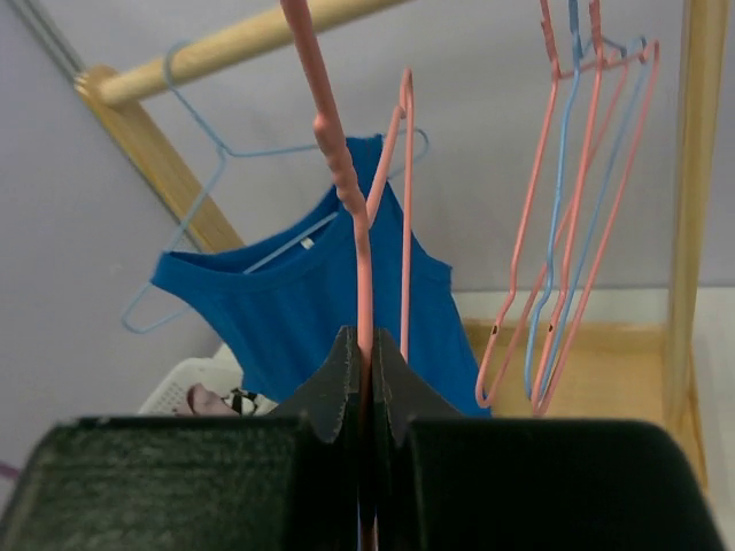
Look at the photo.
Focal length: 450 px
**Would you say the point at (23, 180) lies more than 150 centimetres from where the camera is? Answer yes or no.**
No.

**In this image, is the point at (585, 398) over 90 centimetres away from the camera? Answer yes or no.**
No.

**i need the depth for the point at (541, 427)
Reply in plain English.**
Somewhere near 3.4 centimetres.

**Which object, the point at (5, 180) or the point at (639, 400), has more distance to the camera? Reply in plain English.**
The point at (5, 180) sits farther back.

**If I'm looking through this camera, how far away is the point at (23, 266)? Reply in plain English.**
Looks like 72.5 centimetres.

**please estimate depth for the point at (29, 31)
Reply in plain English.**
About 73.9 centimetres from the camera.

